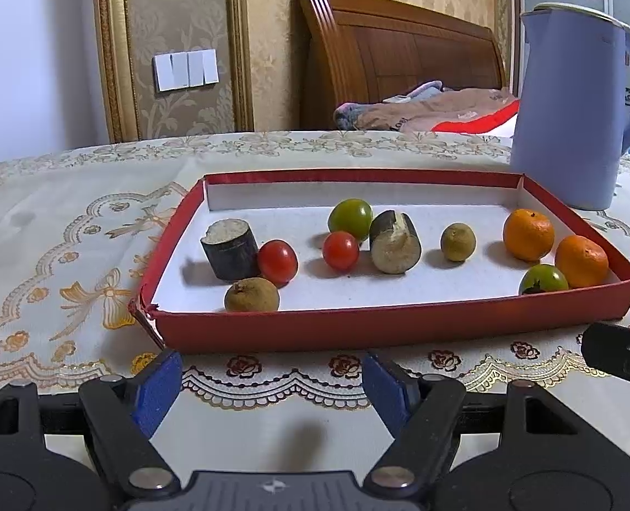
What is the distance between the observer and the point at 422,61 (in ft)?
5.213

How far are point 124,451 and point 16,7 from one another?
99.6cm

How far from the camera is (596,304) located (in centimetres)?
22.1

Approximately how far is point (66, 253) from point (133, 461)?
30.3cm

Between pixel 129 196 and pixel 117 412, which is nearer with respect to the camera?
pixel 117 412

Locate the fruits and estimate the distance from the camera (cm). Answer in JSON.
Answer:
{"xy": [527, 233], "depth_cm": 28.6}

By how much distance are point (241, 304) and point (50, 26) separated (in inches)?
35.38

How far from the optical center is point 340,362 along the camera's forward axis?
8.35 inches

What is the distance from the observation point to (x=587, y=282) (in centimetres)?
25.3

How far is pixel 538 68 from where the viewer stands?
0.398 m

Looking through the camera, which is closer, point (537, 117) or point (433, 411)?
point (433, 411)

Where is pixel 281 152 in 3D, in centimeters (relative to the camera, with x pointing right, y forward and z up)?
(-4.3, 53.2, 13.5)

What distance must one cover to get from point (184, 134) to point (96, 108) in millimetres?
235

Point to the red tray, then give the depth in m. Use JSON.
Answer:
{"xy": [386, 326], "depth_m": 0.206}

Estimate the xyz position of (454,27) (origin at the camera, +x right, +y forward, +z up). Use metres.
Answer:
(0.746, 1.811, 1.163)

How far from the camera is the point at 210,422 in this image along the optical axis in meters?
0.175

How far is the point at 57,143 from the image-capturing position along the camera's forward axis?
801 millimetres

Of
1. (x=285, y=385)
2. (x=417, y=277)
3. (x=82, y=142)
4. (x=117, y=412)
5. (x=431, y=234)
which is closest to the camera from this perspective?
(x=117, y=412)

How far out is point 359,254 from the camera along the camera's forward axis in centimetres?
28.4
